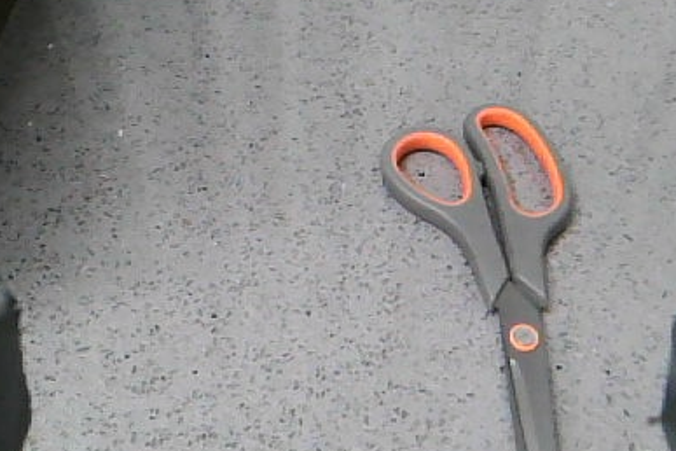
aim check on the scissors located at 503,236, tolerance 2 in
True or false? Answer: false
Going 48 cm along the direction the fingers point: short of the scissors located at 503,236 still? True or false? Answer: false
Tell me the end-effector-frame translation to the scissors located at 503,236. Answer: 2.3 in to the right, 3.6 in down, 8.1 in forward
